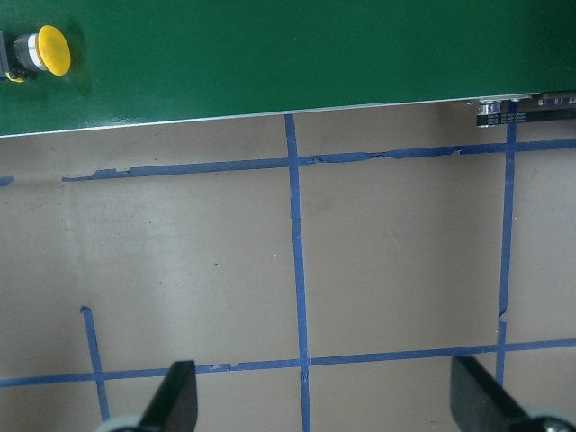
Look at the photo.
- How far do the arm's fingertips sit from the yellow cap at [52, 45] (inches)? No need to be exact. Leave out the unit.
= 13
